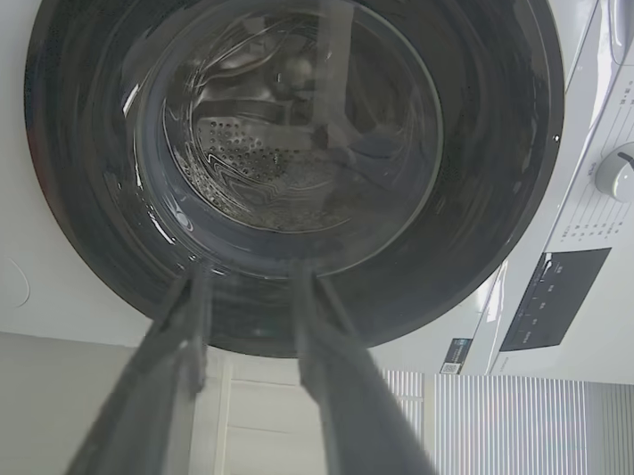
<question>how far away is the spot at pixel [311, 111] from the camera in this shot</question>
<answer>19 inches.</answer>
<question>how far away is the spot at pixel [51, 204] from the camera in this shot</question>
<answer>17 inches.</answer>
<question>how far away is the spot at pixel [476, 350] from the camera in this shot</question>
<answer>24 inches.</answer>
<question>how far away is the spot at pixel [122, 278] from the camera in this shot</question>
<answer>19 inches.</answer>
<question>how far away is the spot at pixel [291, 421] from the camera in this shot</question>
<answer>78 inches.</answer>
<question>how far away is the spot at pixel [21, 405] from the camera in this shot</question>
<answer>30 inches.</answer>
